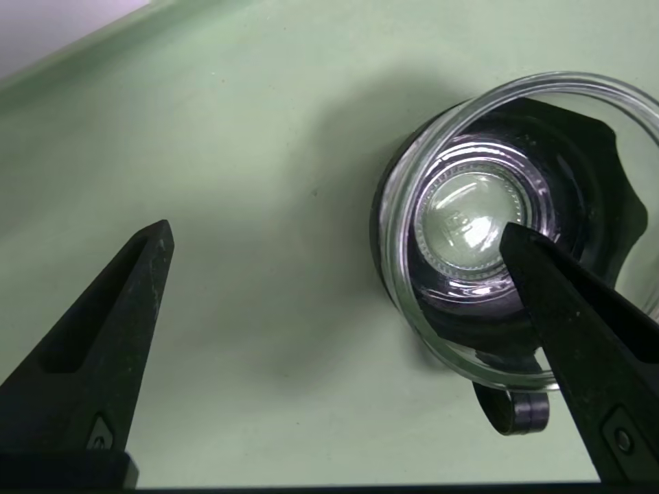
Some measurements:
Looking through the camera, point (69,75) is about 0.139 m away.
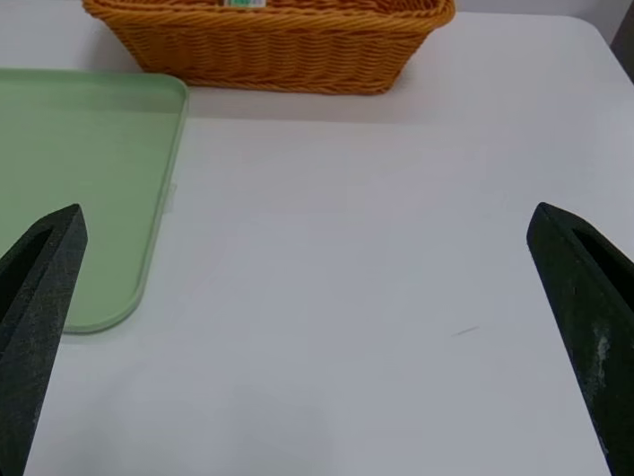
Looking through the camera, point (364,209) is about 0.428 m away.
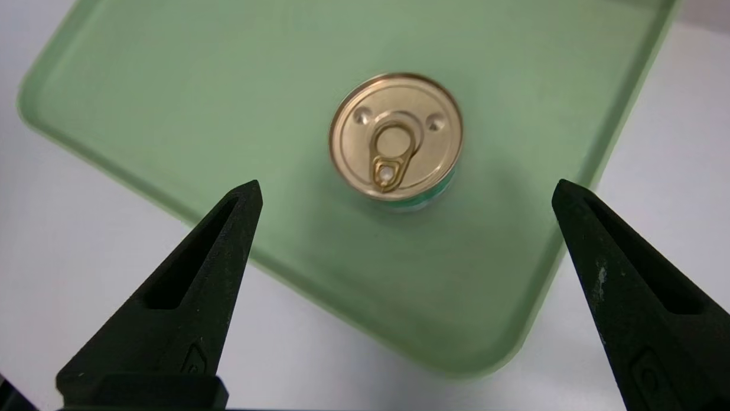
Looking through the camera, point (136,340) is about 0.066 m away.
